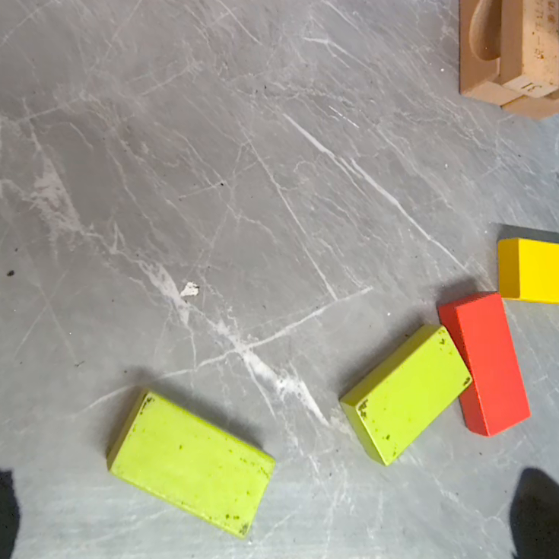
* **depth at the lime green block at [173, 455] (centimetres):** 19.6
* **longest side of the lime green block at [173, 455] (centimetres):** 6.2
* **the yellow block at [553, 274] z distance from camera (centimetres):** 27.5
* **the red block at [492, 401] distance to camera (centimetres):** 25.0
